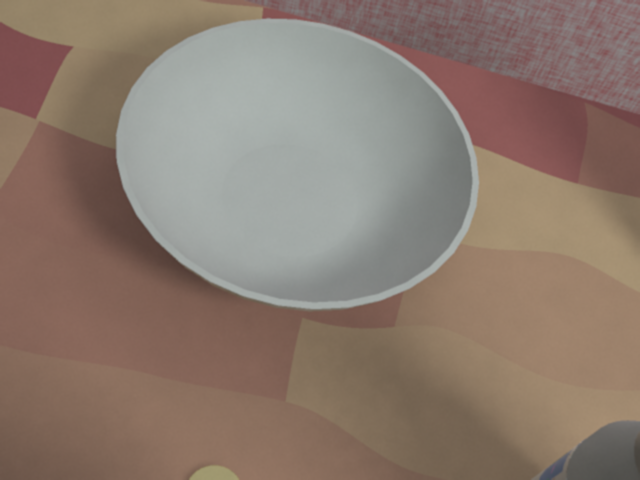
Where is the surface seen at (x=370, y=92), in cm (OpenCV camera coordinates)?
(2.6, -7.6, 42.1)

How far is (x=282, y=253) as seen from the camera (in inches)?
15.07

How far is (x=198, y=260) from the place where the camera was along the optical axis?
352mm

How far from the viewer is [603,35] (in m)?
0.610

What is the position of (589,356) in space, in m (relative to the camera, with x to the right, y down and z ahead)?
(0.128, 0.055, 0.387)

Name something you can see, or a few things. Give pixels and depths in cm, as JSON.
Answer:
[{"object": "bowl", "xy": [297, 164], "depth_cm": 41.3}]

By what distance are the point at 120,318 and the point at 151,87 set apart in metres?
0.108

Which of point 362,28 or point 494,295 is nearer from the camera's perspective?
point 494,295

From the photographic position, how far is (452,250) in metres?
0.351

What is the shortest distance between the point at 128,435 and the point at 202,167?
136mm

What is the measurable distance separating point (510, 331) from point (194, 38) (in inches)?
8.12

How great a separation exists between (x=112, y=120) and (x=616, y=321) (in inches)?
10.65

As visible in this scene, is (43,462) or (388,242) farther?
(388,242)

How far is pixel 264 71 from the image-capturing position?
1.372 ft

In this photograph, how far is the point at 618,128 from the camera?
1.556ft

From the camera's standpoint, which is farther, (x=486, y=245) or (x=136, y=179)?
(x=486, y=245)

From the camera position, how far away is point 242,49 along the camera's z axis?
410mm

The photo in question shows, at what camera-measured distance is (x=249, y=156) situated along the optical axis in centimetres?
41.0
